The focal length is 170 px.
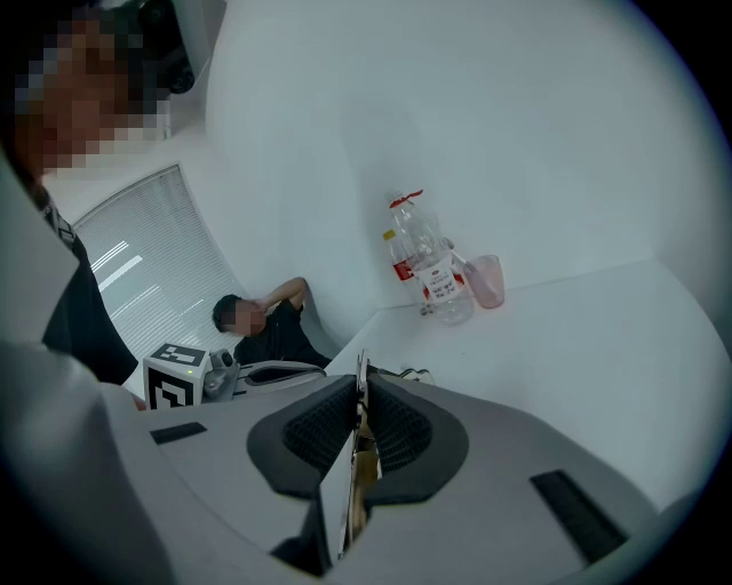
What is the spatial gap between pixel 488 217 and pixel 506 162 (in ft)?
0.376

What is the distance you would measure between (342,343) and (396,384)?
89.7 centimetres

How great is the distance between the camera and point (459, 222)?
0.339 m

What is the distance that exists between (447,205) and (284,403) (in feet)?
1.370

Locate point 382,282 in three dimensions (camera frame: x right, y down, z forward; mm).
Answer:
(60, -24, 557)

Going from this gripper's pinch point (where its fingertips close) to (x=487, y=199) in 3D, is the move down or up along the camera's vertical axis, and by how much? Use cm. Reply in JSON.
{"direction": "up", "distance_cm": 23.7}

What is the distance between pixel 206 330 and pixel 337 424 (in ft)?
4.436

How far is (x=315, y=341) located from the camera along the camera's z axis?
3.597 ft

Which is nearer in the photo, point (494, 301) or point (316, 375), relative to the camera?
point (316, 375)

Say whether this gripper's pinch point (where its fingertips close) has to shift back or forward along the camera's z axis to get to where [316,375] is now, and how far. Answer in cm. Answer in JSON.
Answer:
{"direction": "forward", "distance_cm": 8.1}

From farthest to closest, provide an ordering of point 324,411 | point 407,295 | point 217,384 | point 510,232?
1. point 407,295
2. point 510,232
3. point 217,384
4. point 324,411

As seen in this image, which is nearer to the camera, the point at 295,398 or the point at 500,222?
the point at 295,398

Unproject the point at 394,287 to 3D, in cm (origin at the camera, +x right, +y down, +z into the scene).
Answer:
(9.3, -0.8, 53.4)

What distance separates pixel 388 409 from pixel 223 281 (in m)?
1.408

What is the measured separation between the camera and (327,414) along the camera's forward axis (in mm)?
73

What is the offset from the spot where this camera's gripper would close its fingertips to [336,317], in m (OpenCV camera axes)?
(-0.124, 0.077, 0.711)

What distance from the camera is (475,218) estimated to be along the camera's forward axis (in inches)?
12.46

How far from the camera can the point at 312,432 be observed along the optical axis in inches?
2.52

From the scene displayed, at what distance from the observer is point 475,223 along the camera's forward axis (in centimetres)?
32.1

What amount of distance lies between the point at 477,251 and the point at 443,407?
379mm

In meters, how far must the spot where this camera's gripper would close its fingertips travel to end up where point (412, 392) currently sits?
0.043

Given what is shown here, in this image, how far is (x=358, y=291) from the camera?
2.120 ft

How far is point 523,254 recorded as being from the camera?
0.900 ft

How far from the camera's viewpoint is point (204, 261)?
3.214ft

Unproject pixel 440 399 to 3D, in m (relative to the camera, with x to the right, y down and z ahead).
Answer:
(0.035, 0.050, 0.067)

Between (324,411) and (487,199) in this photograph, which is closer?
(324,411)

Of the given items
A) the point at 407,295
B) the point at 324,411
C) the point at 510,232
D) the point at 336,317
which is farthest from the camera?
the point at 336,317
